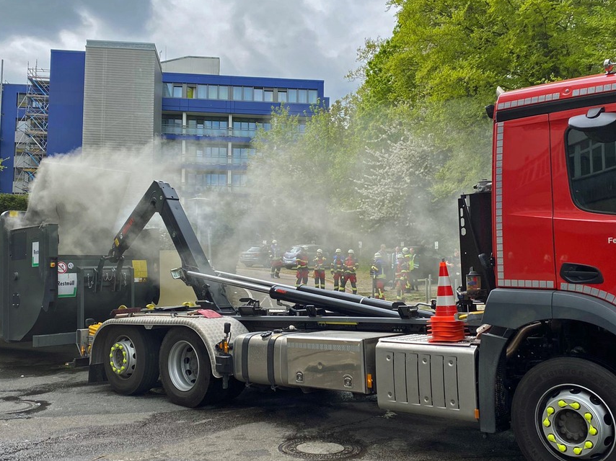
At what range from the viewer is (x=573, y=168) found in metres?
4.27

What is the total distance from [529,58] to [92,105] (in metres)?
44.6

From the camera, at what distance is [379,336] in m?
5.53

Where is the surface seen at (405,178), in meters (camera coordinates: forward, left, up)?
(24.27, -3.75, 1.98)

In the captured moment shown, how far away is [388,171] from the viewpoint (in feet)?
82.6

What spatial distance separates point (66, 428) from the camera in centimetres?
600

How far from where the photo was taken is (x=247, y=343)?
247 inches

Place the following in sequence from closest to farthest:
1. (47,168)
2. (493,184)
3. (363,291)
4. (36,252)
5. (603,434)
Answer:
(603,434), (493,184), (36,252), (47,168), (363,291)

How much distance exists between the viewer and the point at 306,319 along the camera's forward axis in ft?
21.2

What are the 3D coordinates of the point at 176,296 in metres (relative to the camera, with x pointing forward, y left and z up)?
(10.69, 2.24, -1.12)

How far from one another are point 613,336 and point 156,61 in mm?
51168

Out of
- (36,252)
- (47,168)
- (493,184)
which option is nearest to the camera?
(493,184)

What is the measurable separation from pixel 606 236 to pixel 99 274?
287 inches

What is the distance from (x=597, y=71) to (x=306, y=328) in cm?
955

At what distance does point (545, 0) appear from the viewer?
39.9 feet

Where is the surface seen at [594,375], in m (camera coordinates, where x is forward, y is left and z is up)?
(4.00, -1.80, -0.92)

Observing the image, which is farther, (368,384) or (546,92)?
(368,384)

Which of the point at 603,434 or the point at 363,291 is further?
the point at 363,291

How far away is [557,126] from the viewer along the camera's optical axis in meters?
4.37

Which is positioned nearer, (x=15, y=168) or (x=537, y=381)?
(x=537, y=381)

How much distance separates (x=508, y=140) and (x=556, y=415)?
1.93 m

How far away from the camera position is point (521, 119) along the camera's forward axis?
14.9 feet

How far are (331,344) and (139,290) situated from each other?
215 inches
